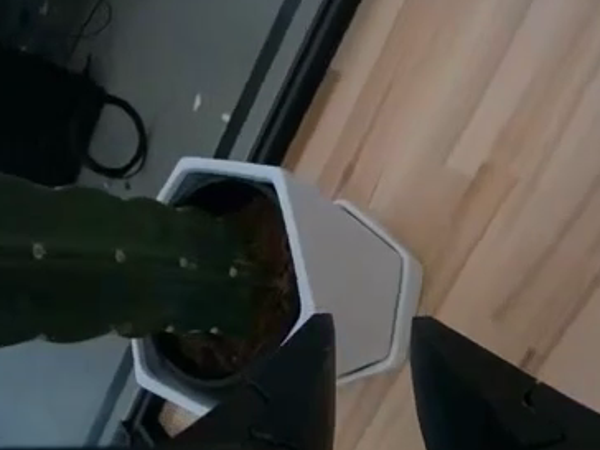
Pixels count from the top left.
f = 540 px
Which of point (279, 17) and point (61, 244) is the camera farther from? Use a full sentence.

Between point (61, 244) and point (279, 17), the one that lies farther from the camera is point (279, 17).

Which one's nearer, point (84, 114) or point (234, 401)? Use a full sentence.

Looking at point (84, 114) and point (234, 401), what sits nearer the lens is point (234, 401).

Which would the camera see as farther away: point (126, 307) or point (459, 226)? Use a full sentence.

Of point (126, 307) and point (459, 226), the one farther from the camera is point (459, 226).

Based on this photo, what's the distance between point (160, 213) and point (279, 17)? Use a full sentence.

The straight-line distance between point (160, 213) and point (279, 17) is 1550mm.

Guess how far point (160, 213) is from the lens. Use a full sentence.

Point (160, 213) has a depth from the camera of 249mm.

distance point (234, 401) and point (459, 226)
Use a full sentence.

The distance of point (234, 401) from point (459, 226) is about 291mm.

